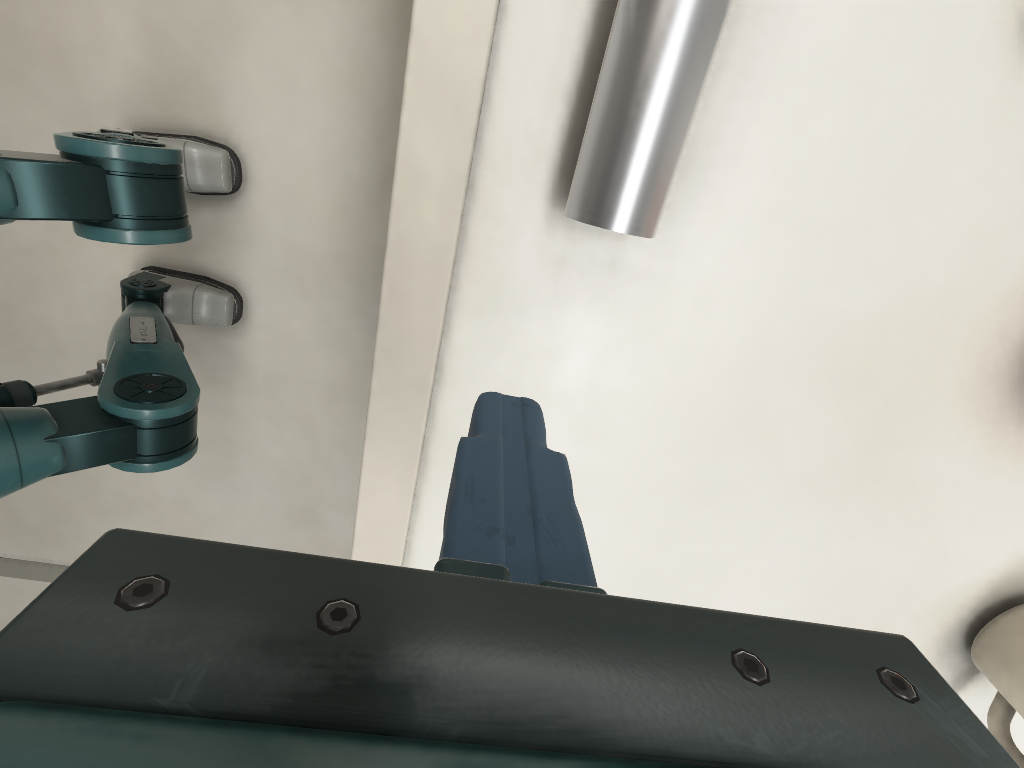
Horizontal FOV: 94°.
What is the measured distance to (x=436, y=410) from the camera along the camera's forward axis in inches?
9.53

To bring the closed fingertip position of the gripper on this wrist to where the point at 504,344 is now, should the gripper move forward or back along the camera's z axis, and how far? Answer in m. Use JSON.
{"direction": "forward", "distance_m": 0.076}

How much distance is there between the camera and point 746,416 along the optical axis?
0.817 feet

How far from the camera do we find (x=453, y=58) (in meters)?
0.176

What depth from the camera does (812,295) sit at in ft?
0.731

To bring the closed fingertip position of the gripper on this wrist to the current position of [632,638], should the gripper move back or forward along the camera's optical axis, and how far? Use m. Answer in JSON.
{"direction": "back", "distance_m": 0.092}

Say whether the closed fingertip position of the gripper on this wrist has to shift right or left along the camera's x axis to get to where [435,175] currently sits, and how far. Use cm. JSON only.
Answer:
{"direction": "left", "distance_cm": 2.8}

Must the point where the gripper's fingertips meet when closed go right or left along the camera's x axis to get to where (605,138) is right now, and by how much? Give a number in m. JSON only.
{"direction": "right", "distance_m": 0.034}

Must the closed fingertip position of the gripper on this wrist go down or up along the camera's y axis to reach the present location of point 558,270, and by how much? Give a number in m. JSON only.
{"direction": "up", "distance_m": 0.063}

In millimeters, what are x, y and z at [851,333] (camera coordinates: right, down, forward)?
(164, -24, 231)

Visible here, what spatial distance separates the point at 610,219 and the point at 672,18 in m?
0.059

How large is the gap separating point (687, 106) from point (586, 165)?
1.43 inches

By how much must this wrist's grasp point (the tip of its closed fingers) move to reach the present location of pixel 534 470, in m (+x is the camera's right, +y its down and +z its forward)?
(0.008, 0.008, -0.041)

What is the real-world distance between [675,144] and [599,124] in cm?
2.7

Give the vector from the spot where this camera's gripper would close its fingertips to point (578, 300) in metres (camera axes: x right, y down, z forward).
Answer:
(0.033, -0.050, 0.068)

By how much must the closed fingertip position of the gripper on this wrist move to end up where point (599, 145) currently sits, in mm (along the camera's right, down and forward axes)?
(32, -94, 12)

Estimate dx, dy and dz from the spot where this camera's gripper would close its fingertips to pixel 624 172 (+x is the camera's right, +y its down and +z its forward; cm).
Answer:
(4.0, -8.3, 1.0)

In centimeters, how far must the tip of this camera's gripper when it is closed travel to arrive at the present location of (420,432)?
10.0

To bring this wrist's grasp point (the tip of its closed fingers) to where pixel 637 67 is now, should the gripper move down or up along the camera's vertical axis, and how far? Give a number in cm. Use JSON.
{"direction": "up", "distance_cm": 11.2}

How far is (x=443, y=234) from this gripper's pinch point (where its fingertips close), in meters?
0.094
